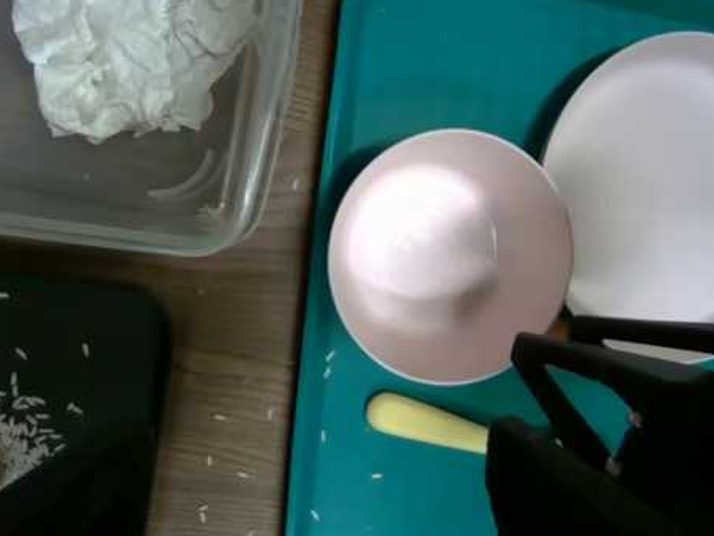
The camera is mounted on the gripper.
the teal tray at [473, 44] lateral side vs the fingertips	Right.
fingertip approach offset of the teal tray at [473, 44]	23.3 centimetres.
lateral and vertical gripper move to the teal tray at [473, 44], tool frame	Right: 8.3 centimetres, then up: 5.2 centimetres.
